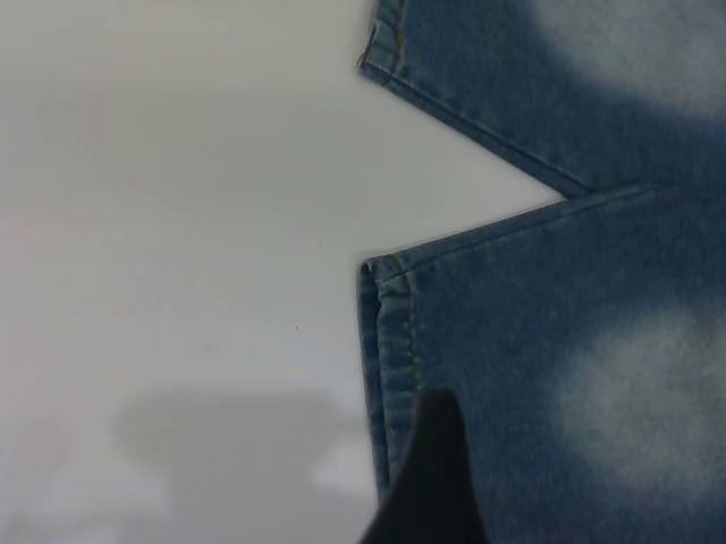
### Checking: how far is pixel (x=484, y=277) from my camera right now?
304 millimetres

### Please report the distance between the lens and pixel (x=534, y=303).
308 millimetres

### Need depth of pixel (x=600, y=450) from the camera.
301 millimetres

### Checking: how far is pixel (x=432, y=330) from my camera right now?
294 millimetres

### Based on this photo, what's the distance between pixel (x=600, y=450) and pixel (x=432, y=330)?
89 millimetres

